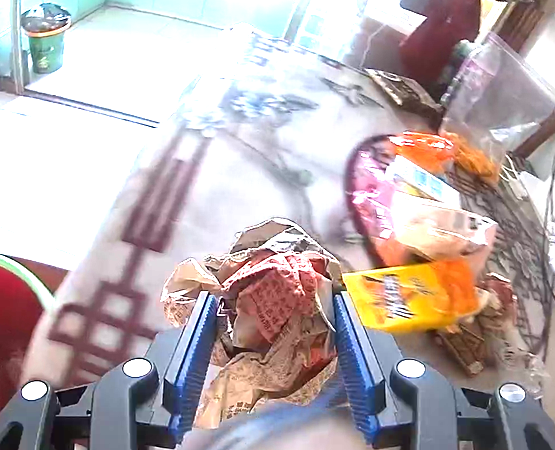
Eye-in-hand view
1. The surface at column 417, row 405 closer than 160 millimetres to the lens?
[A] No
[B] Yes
B
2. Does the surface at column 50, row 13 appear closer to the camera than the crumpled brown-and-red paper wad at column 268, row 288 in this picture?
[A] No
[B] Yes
A
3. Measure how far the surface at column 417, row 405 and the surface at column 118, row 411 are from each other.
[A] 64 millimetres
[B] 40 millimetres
A
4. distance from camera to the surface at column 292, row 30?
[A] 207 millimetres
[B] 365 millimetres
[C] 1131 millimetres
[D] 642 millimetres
C
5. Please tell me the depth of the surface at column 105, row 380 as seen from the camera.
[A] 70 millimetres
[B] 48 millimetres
A
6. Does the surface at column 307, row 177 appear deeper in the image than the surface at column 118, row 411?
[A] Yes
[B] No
A
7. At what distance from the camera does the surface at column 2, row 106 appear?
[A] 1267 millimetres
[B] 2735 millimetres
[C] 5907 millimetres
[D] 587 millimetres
A
